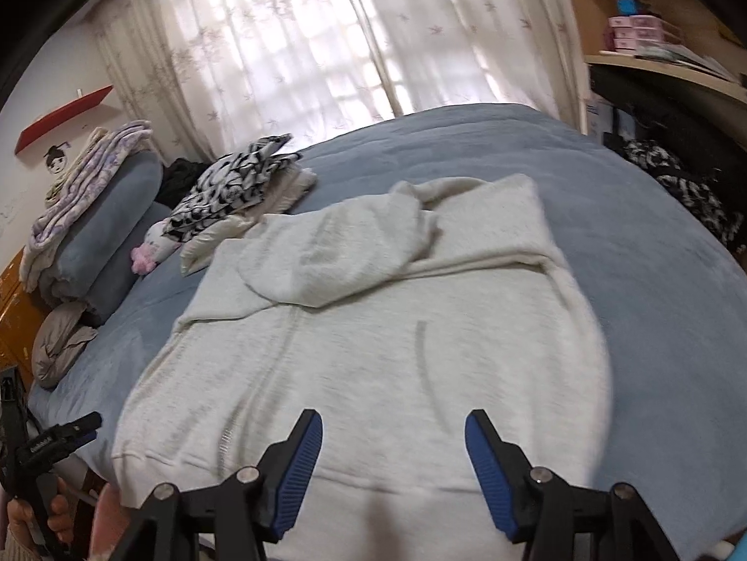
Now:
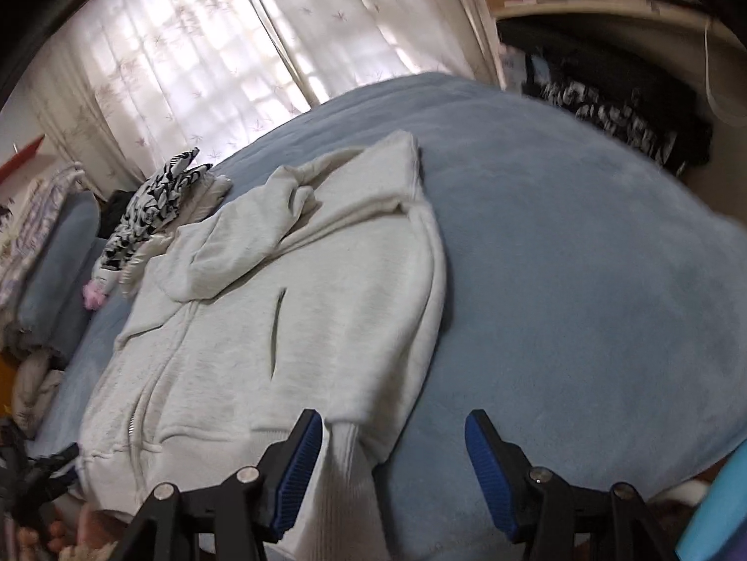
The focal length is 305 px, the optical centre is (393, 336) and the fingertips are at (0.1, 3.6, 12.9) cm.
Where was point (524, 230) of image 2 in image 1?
[650, 317]
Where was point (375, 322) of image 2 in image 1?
[558, 394]
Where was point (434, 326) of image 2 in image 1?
[611, 407]
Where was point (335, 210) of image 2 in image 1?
[472, 249]
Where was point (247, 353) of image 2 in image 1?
[395, 392]
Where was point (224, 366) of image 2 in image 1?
[364, 400]
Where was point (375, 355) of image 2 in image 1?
[574, 431]
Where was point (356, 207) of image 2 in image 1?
[498, 253]
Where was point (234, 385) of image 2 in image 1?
[382, 426]
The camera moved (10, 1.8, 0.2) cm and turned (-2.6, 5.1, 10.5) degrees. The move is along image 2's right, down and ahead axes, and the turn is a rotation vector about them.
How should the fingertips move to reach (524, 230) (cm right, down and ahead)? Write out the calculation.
Match in image 1: (650, 317)
Lens distortion: too large to triangulate
Depth ≈ 21.3 cm
Right of the camera ≈ 10.3 cm
Down from the camera ≈ -8.3 cm
Offset = (right, down, depth) - fingertips = (10.3, -8.3, 21.3) - (0.1, 3.6, 12.9) = (10.2, -11.9, 8.4) cm
Is that point where the fingertips would close? no
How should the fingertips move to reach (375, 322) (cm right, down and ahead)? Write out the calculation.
Match in image 1: (558, 394)
Lens distortion: too large to triangulate
Depth ≈ 17.6 cm
Right of the camera = (x - centre x) * depth / focal length = (375 - 393) * 17.6 / 305 = -1.0 cm
Down from the camera = (y - centre y) * depth / focal length = (322 - 336) * 17.6 / 305 = -0.8 cm
Offset = (right, down, depth) - fingertips = (-1.0, -0.8, 17.6) - (0.1, 3.6, 12.9) = (-1.1, -4.4, 4.7) cm
Is that point where the fingertips would close? no
